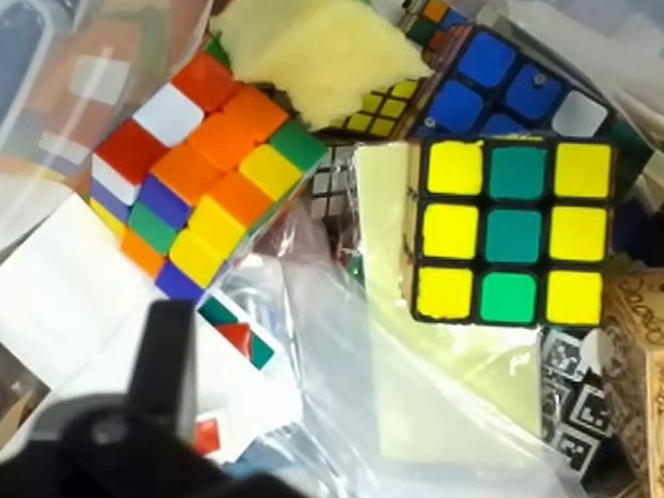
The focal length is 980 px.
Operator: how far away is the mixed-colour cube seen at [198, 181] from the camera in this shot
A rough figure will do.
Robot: 32 cm.
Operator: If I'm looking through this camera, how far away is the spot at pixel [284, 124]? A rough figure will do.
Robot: 34 cm.
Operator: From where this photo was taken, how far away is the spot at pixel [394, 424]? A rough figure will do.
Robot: 36 cm.
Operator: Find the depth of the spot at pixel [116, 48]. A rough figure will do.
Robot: 32 cm.
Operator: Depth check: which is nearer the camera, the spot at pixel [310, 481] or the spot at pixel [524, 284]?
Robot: The spot at pixel [524, 284].
